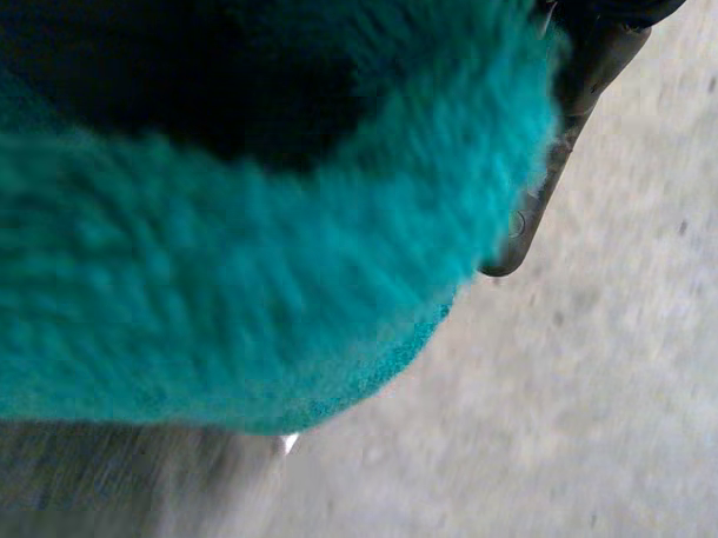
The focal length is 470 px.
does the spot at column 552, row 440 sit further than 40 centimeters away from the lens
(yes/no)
Yes
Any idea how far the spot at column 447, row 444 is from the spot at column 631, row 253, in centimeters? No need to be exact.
Roughly 27 centimeters.
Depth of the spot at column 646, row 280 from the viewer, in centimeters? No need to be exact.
45 centimeters or so.
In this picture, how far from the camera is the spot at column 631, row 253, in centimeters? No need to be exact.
The spot at column 631, row 253 sits about 45 centimeters away.
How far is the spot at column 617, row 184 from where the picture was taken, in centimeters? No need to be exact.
About 45 centimeters.
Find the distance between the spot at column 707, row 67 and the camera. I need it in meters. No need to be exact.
The spot at column 707, row 67 sits about 0.42 meters away.
